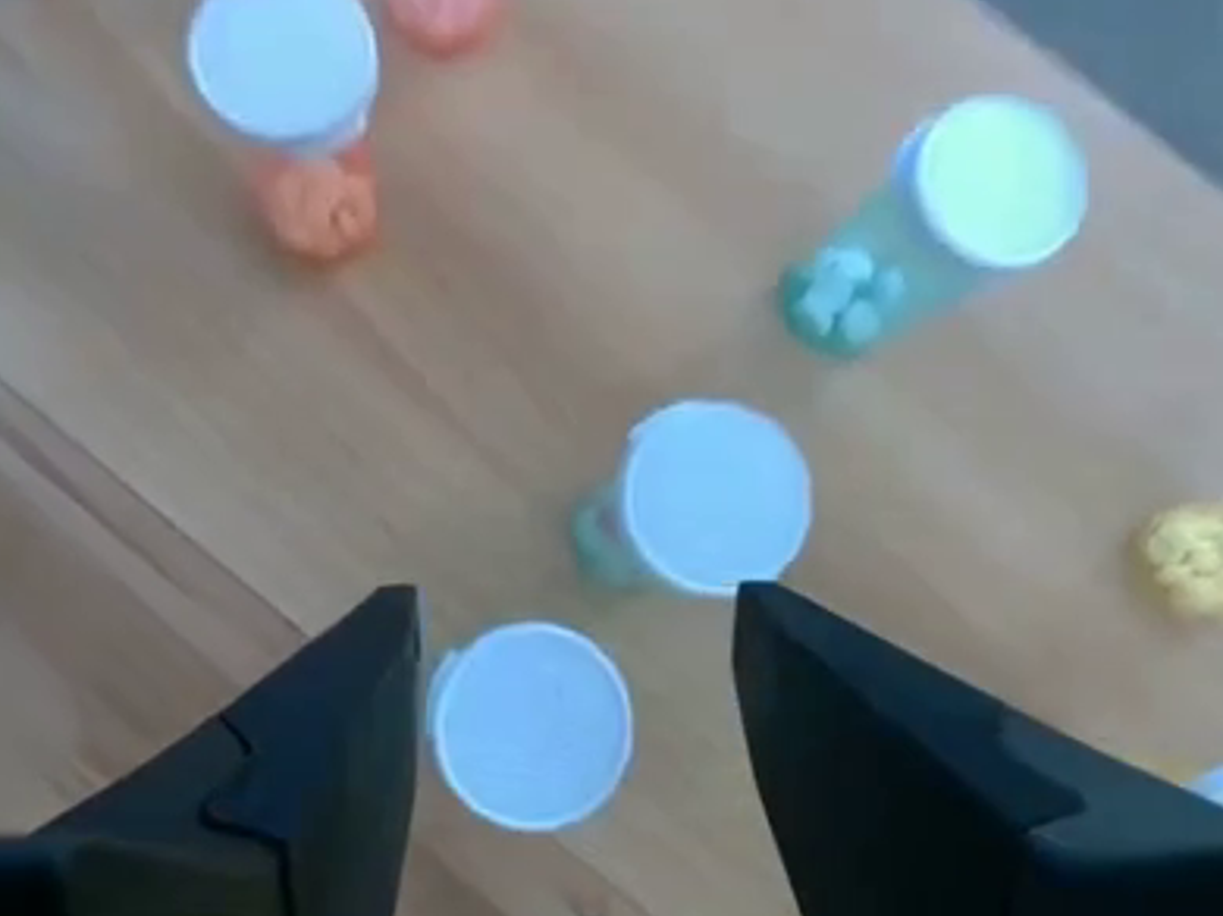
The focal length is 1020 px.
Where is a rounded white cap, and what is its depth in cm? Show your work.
Pixel: (716, 475)
Opposite edges: (619, 498), (810, 498)
Size in the image = 810 - 619 = 191 px
Physical size ≈ 2.7 cm
Depth = focal length × physical size / size in the image = 1020 × 2.7 / 191 = 14.4 cm
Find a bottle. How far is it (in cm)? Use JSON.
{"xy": [973, 211], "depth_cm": 14.7}
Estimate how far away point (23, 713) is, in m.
0.323
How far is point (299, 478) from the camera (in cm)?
19.6
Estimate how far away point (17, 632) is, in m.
0.327
